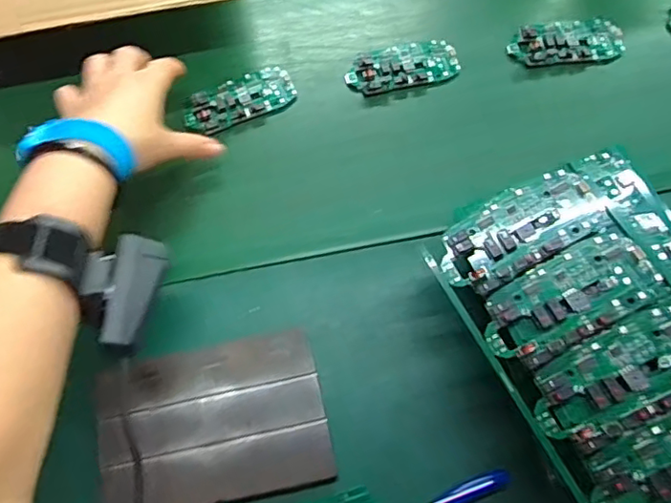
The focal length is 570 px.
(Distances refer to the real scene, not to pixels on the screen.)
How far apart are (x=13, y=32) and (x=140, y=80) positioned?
14.6 cm

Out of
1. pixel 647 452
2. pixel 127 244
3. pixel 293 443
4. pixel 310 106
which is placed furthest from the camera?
pixel 310 106

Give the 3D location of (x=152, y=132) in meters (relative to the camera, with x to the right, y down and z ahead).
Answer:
(-0.133, -0.087, 0.398)

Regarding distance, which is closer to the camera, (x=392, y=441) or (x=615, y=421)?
(x=615, y=421)

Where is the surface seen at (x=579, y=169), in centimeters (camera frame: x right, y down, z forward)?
(14.7, -5.0, 35.3)

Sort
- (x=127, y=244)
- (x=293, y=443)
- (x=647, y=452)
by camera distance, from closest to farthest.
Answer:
(x=647, y=452)
(x=127, y=244)
(x=293, y=443)

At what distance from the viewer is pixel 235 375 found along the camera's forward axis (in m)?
0.38

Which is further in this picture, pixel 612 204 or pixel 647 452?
pixel 612 204

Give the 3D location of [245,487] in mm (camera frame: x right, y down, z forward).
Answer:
(-58, 148, 363)

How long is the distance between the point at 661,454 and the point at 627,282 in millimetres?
89

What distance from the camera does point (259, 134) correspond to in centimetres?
47.5

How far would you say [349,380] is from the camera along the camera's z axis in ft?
1.26

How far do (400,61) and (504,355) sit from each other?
11.17 inches

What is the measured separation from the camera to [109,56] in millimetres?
426

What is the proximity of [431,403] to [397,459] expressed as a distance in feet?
0.14

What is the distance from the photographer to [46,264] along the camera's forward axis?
0.29 meters

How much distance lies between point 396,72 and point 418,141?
0.06 metres

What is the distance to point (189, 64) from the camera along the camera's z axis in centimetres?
49.4

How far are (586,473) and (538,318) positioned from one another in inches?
3.23

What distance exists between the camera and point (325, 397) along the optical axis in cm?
38.1

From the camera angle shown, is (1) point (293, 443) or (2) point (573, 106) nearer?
(1) point (293, 443)

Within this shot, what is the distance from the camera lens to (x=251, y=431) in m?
0.37

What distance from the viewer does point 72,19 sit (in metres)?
0.45
